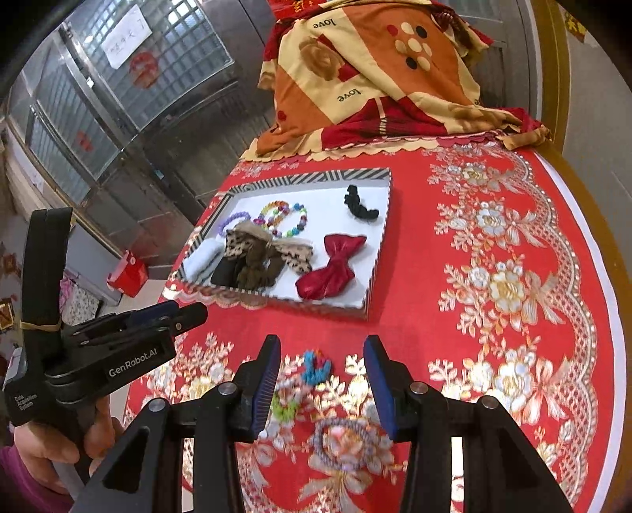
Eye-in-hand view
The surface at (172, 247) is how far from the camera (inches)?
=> 64.6
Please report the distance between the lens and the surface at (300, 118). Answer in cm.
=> 50.6
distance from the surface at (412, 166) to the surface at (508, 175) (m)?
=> 0.181
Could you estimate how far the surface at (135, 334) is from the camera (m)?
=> 0.106
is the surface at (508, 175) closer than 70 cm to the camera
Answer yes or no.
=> yes
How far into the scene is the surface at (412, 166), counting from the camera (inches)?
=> 14.7
